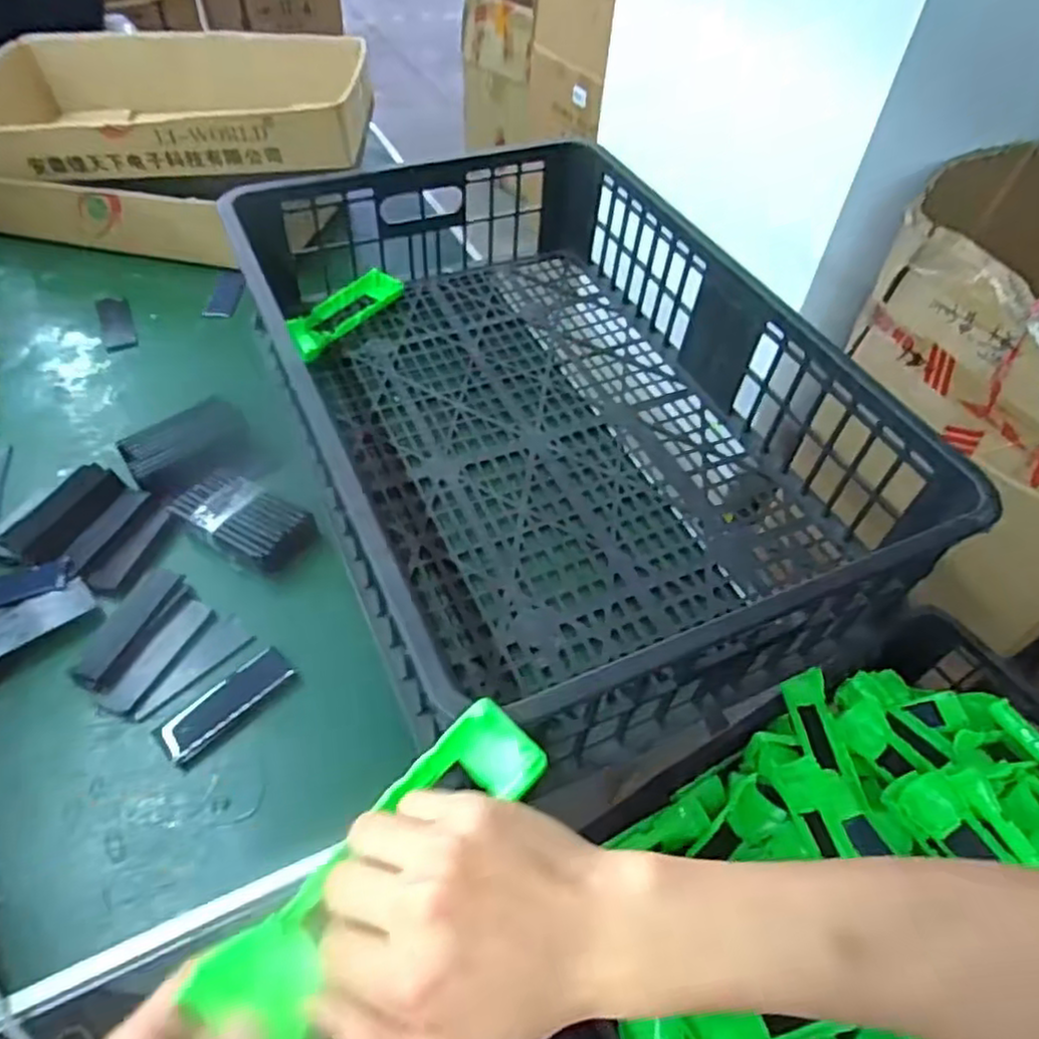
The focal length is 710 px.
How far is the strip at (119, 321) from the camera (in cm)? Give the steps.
Edges: (110, 297), (122, 350)
Physical size ≈ 5.9 cm
Apparent size = sqrt((122 - 110)^2 + (350 - 297)^2) = 54 px
Distance from the camera = focal length * physical size / apparent size = 710 * 5.9 / 54 = 77.6 cm
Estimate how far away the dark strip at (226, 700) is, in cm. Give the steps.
Edges: (165, 753), (284, 656)
Physical size ≈ 10.5 cm
Apparent size = sqrt((284 - 165)^2 + (753 - 656)^2) = 154 px
Distance from the camera = focal length * physical size / apparent size = 710 * 10.5 / 154 = 48.4 cm
